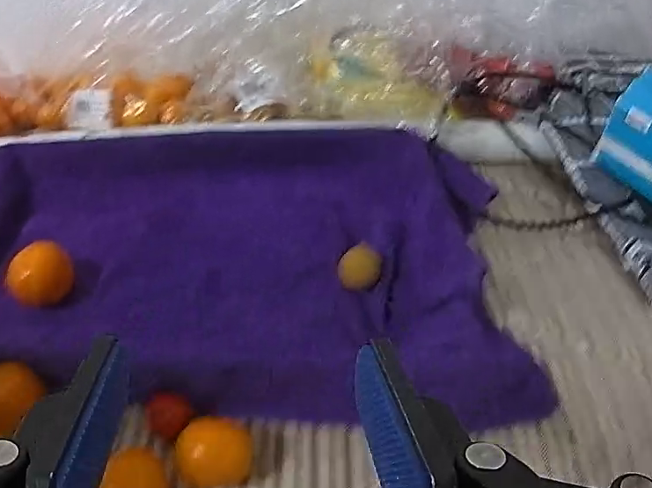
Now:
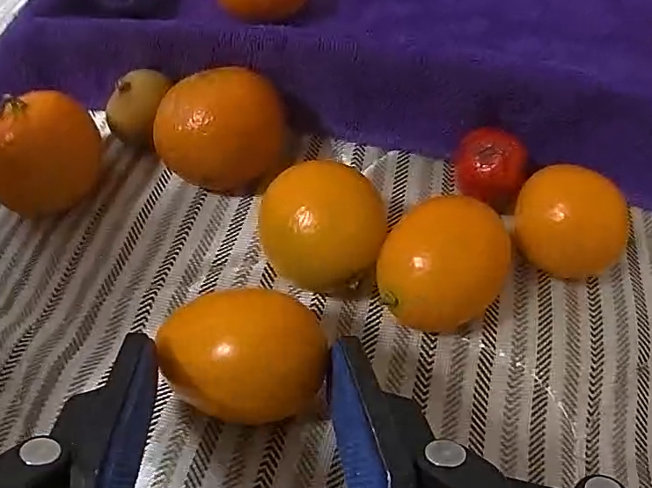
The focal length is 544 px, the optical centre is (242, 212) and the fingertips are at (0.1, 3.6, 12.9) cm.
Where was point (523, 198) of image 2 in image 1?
[179, 442]
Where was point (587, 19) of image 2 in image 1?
[291, 260]
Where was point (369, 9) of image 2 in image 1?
[117, 286]
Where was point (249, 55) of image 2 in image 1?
[21, 357]
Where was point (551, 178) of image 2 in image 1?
[193, 431]
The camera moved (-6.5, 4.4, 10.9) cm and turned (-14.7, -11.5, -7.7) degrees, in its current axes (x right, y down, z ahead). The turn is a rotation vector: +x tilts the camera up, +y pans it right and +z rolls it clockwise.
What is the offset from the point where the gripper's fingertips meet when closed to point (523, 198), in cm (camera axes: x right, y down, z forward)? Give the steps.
In image 1: (179, 442)
Lens distortion: too large to triangulate
Estimated depth ≈ 13.3 cm
Right of the camera ≈ 7.6 cm
Down from the camera ≈ -0.4 cm
Offset = (right, down, depth) - fingertips = (7.6, -0.4, 13.3) - (0.1, 3.6, 12.9) = (7.5, -4.0, 0.4) cm
Would the fingertips close on that exact spot? no
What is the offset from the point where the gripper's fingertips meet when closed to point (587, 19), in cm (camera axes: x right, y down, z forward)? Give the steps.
In image 1: (291, 260)
Lens distortion: too large to triangulate
Estimated depth ≈ 20.4 cm
Right of the camera ≈ 16.1 cm
Down from the camera ≈ -9.0 cm
Offset = (right, down, depth) - fingertips = (16.1, -9.0, 20.4) - (0.1, 3.6, 12.9) = (16.0, -12.6, 7.5) cm
Would the fingertips close on that exact spot? no
